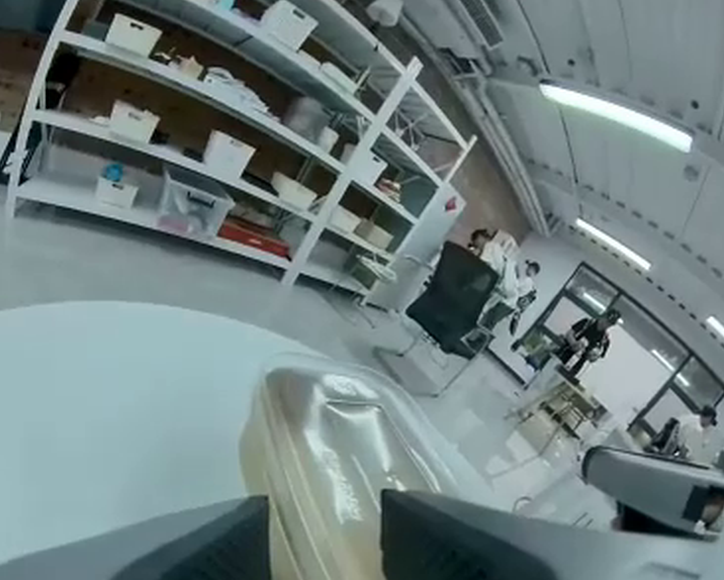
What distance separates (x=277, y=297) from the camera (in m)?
2.31

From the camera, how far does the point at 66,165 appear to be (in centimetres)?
157.9

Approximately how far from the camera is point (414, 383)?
242.5 cm

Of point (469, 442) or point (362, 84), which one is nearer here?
point (469, 442)

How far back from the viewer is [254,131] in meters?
2.39

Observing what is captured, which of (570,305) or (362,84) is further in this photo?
(570,305)

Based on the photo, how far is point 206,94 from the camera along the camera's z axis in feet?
5.14

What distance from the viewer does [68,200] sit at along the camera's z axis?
4.312ft

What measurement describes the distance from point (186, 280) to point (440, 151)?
11.002ft

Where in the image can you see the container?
(315, 446)

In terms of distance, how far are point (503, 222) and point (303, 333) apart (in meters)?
5.00

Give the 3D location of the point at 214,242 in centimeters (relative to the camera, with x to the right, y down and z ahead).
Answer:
(-107.2, -38.2, 205.9)

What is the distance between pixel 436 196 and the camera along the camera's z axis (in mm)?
3173

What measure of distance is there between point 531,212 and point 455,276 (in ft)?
14.58

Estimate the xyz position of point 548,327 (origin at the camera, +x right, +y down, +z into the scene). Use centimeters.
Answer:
(399.8, 67.2, 596.1)

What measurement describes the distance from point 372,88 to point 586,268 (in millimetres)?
5622

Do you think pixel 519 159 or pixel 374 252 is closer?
pixel 374 252

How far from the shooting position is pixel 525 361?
229.09 inches
